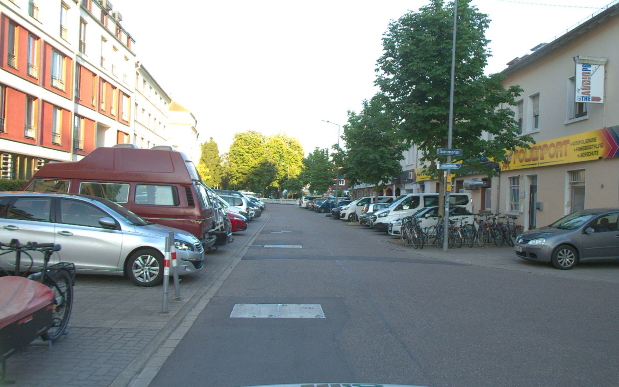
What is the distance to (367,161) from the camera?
34.4 meters

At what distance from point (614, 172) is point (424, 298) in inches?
494

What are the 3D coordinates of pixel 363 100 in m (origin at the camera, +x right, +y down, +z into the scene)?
(3.33, -5.79, 35.32)

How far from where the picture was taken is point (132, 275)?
877 centimetres

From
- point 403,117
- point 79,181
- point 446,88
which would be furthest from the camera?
point 403,117

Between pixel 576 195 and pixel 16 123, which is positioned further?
pixel 16 123

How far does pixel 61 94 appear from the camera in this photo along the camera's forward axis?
35227mm

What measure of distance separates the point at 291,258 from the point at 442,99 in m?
10.1

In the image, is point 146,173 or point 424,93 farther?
point 424,93

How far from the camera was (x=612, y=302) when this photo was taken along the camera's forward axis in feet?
29.1

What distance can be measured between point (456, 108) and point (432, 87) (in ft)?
3.98

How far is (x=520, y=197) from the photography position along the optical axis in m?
24.6

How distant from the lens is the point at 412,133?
67.1 ft

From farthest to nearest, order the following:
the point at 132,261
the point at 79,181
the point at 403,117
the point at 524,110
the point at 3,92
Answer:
1. the point at 3,92
2. the point at 524,110
3. the point at 403,117
4. the point at 79,181
5. the point at 132,261

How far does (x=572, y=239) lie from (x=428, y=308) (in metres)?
7.37

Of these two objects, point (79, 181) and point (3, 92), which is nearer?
point (79, 181)

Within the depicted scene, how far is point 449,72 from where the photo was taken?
19.1 meters

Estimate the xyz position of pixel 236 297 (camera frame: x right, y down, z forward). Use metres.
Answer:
(-1.27, 1.65, 8.44)

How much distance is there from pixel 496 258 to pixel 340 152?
3532 centimetres

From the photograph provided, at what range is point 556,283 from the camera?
11020mm

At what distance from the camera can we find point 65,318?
5.28 meters

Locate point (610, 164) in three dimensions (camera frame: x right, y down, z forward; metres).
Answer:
(10.17, -0.84, 17.91)

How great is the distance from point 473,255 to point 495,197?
12.3m
